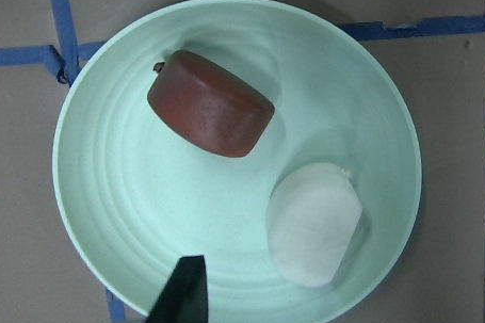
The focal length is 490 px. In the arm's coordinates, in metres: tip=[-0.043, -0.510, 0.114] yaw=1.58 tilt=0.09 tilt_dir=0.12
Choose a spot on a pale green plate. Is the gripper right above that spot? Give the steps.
Pale green plate: at (146, 199)
Spot straight below the gripper: (334, 145)
Gap right in the picture ≈ -0.111 m
Gap up in the picture ≈ -0.030 m
Picture right, in the arm's axes = (cos(yaw), sin(yaw)) = (cos(1.58), sin(1.58)) = (-0.009, 1.000)
Picture up, in the arm's axes = (-sin(yaw), cos(yaw)) = (-1.000, -0.009)
Move = gap right · picture right + gap up · picture up = -0.111 · (-0.009, 1.000) + (-0.030) · (-1.000, -0.009) = (0.031, -0.111) m
New position = tip + move = (-0.043, -0.510) + (0.031, -0.111) = (-0.012, -0.621) m
Distance to move = √(0.031² + (-0.111)²) = 0.115 m
Lined up (within 0.02 m)? 0.115 ≥ 0.02, so no
